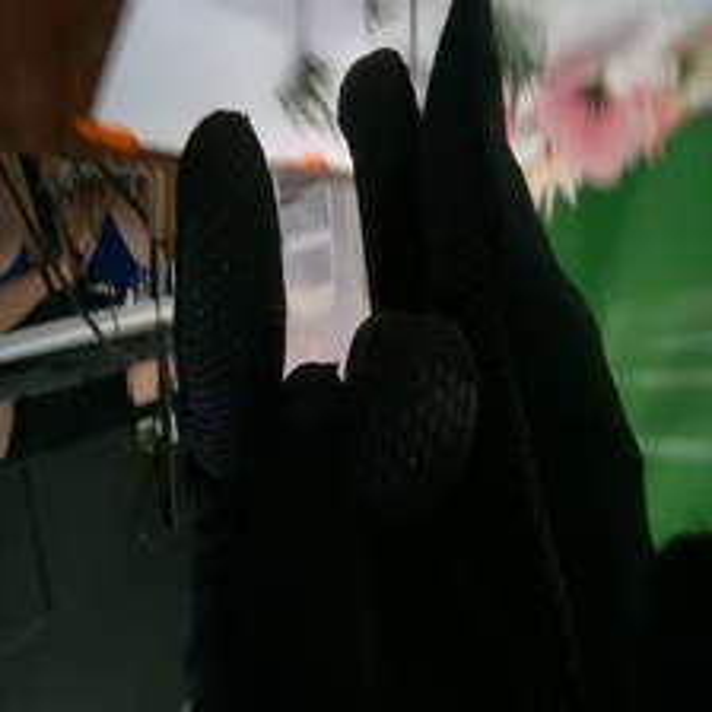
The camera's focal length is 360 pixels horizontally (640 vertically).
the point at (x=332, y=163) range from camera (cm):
22.8
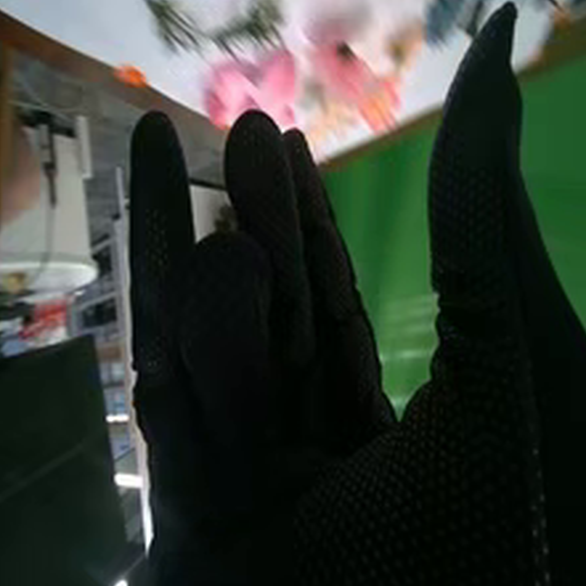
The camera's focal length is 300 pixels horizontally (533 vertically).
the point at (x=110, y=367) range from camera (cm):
370.1
